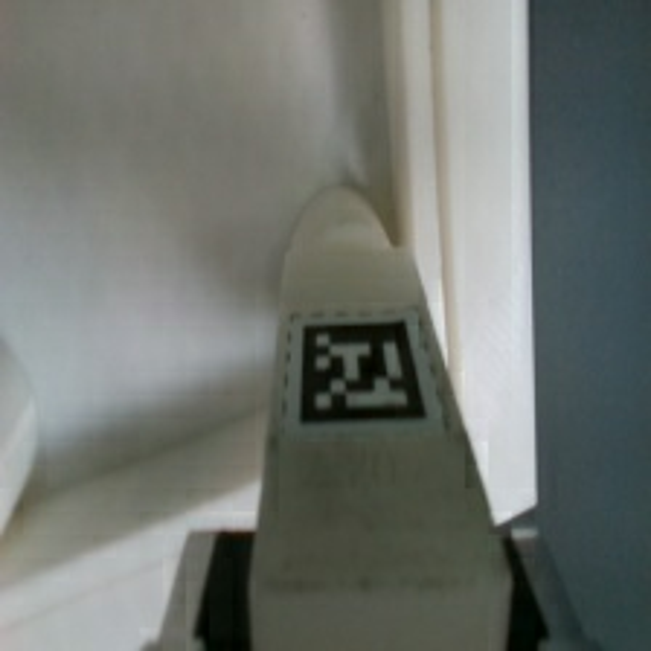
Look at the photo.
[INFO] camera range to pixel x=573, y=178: 14.6cm
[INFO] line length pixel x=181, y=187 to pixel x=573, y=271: 12.6cm
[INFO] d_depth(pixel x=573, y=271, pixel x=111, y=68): 2.5cm
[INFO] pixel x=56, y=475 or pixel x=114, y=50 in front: pixel x=114, y=50
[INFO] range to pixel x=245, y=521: 12.6cm
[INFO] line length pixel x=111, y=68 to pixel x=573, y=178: 13.9cm
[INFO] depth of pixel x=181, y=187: 13.4cm
